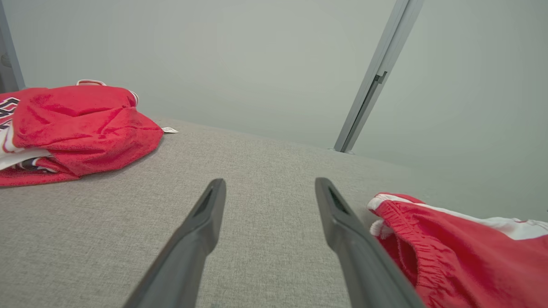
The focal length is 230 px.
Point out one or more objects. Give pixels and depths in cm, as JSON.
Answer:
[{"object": "garment", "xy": [468, 254], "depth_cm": 18.6}, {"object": "jersey", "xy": [69, 126], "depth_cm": 22.1}]

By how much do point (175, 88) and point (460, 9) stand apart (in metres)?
0.775

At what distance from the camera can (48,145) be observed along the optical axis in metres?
0.203

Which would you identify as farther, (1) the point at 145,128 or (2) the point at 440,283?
(1) the point at 145,128

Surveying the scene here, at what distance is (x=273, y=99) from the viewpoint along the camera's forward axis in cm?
67.0

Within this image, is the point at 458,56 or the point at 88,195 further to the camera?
the point at 458,56

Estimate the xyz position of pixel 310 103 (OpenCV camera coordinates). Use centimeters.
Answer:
(10.8, -14.8, 67.7)

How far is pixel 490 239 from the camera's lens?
22.8 cm

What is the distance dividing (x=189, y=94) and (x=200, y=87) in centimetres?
3.9

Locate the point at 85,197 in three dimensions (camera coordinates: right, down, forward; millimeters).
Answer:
(-179, 41, 207)

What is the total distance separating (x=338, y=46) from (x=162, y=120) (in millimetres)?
473

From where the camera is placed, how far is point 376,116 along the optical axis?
27.73 inches

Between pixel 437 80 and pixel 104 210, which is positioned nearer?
pixel 104 210

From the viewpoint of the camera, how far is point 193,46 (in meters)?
0.600

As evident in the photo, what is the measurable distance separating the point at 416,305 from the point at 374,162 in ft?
1.347

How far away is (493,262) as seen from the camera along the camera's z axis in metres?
0.178

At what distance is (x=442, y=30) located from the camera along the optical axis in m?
0.583

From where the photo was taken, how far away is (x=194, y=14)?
564 mm
